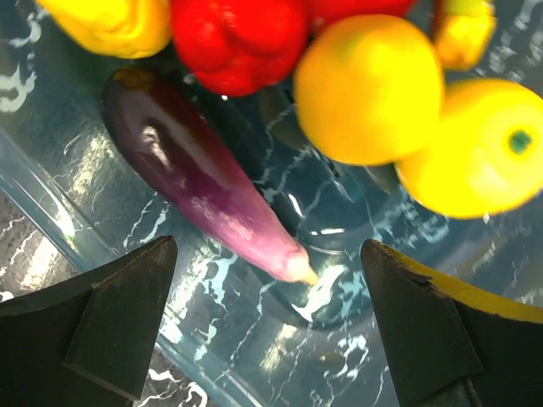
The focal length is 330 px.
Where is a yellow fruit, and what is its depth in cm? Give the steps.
Location: (479, 167)
Opposite edges: (469, 80), (469, 217)
Apparent size = 217 − 80 = 137 px
Real size ≈ 7.3 cm
Depth = focal length × real size ÷ apparent size = 330 × 7.3 ÷ 137 = 17.6 cm
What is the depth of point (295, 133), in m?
0.213
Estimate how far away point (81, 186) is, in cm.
19.5
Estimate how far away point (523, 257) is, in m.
0.279
